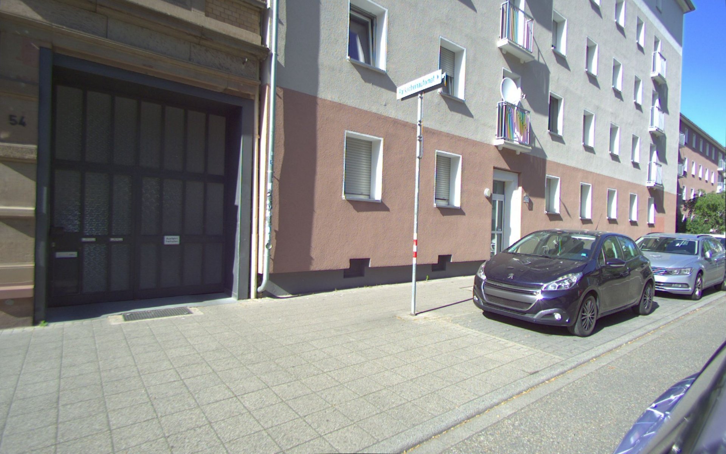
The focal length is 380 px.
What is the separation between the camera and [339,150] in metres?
7.74

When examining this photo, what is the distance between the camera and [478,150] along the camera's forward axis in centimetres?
1065

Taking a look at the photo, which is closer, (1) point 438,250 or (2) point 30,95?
(2) point 30,95

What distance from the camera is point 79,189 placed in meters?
5.86

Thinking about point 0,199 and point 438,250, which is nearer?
point 0,199

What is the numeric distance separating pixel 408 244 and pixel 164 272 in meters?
5.23

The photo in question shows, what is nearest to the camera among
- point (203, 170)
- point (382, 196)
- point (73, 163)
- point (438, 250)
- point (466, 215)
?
point (73, 163)

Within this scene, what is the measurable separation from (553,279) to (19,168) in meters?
7.21

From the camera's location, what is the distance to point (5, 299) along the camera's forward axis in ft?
15.4

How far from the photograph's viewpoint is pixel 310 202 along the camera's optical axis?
7.36m

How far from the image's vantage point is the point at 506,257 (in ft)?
20.0

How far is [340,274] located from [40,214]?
5062 millimetres

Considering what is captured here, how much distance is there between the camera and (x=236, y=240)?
685cm

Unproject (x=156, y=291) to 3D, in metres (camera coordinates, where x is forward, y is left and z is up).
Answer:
(6.53, 3.51, -1.15)

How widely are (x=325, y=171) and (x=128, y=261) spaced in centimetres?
379

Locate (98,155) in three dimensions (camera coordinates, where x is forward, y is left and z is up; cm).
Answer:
(600, 415, 103)

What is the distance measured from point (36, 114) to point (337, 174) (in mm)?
4721

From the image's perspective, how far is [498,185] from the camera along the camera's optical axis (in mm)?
12149

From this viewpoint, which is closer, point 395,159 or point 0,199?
point 0,199

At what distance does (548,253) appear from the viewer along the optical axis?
19.5ft

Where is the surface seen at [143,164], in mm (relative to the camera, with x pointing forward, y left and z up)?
(6380, 3657, 954)

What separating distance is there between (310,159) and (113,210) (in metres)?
3.45

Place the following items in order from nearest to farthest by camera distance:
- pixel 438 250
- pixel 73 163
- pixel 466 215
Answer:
pixel 73 163 < pixel 438 250 < pixel 466 215
